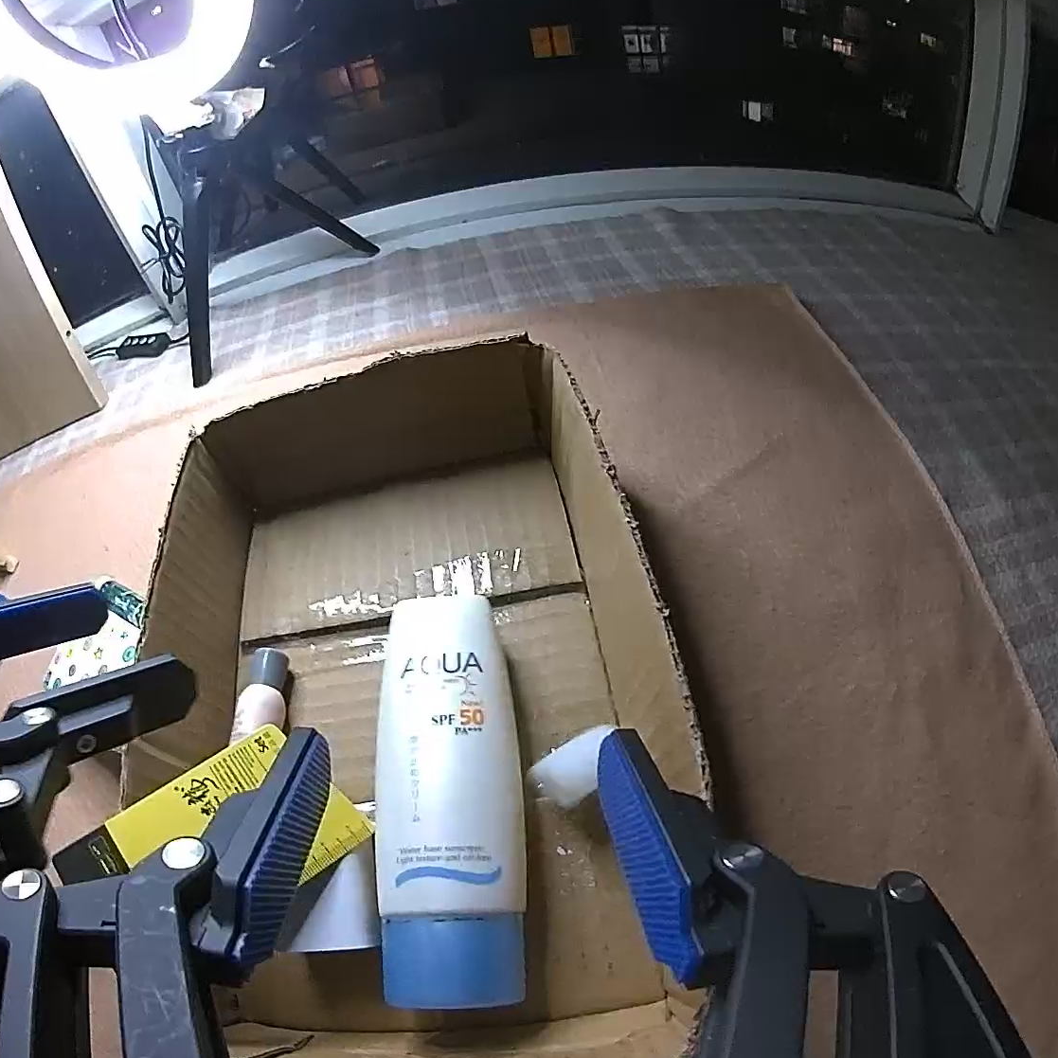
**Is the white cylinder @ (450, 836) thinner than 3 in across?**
yes

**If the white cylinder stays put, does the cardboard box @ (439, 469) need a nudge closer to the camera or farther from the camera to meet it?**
closer

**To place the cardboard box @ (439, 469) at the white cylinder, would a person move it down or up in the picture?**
down

